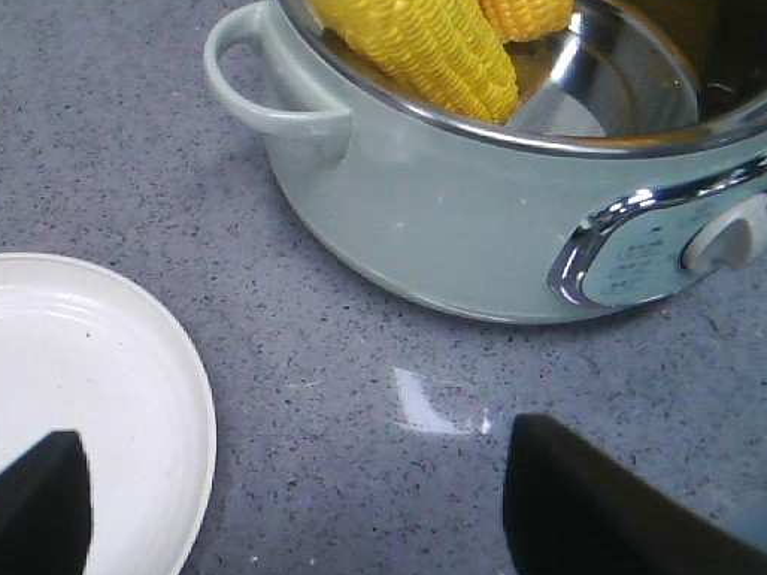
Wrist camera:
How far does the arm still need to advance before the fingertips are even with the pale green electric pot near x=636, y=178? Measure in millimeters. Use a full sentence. Looking down the gripper's axis, the fingertips are behind the pale green electric pot near x=636, y=178 by 145 millimeters.
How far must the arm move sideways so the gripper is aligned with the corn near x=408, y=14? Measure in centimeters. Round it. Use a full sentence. The side offset from the fingertips to the corn near x=408, y=14 works out to 4 centimeters right.
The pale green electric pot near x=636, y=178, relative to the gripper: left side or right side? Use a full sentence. Relative to the end effector, the pale green electric pot near x=636, y=178 falls on the right.
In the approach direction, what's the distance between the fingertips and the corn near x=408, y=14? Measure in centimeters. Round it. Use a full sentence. The forward distance from the fingertips along the gripper's axis to the corn near x=408, y=14 is 17 centimeters.
